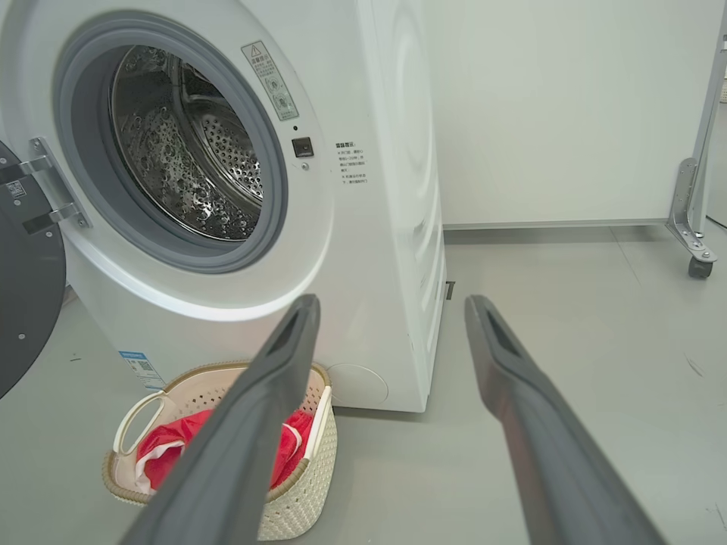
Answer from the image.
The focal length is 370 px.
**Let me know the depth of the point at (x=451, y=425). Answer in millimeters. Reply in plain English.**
Approximately 636 mm.

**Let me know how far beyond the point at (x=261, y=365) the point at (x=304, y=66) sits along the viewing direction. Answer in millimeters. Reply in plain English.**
Depth difference is 307 mm.

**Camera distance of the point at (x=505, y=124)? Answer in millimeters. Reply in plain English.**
Looks like 975 mm.

